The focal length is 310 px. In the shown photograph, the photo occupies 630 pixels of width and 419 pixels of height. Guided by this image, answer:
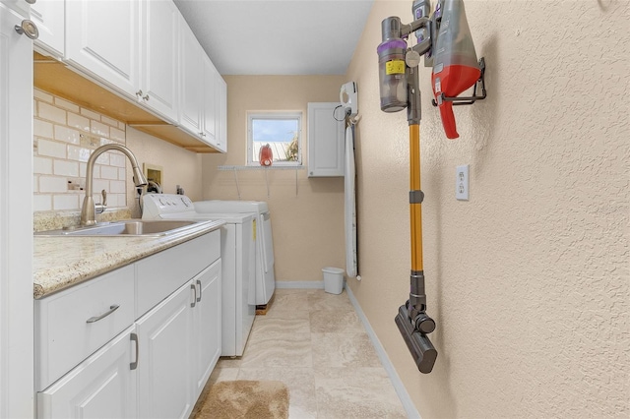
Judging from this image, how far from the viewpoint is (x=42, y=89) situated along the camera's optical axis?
1348 millimetres

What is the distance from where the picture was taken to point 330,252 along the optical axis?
360 centimetres

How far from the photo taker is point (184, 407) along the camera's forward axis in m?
1.30

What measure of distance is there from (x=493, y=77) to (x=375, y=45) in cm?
152

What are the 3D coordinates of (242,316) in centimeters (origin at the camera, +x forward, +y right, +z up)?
(205, -47, -70)

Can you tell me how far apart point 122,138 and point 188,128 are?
405 millimetres

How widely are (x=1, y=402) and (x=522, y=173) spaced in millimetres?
1098

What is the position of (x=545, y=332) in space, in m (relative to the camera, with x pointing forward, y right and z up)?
(0.66, 0.49, -0.26)

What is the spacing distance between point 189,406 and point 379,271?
128 centimetres

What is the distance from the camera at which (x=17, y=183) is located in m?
0.53

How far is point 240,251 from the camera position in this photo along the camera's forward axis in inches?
80.3

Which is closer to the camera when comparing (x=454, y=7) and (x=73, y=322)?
(x=73, y=322)

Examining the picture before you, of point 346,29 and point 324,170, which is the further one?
point 324,170

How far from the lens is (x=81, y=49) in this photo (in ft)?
3.72

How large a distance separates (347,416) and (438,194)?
1.15 metres

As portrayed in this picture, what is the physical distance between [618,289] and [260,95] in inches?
138

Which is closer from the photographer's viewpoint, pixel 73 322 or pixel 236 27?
pixel 73 322

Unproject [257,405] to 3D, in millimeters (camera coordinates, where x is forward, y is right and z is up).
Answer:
(1573, -289, -987)

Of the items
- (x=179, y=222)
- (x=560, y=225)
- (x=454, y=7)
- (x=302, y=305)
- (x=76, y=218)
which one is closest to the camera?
(x=560, y=225)

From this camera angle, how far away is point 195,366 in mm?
1447

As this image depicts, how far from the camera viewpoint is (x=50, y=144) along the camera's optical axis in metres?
1.40

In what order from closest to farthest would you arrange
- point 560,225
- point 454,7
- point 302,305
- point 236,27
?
point 560,225
point 454,7
point 236,27
point 302,305

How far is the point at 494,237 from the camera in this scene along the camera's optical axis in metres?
0.84
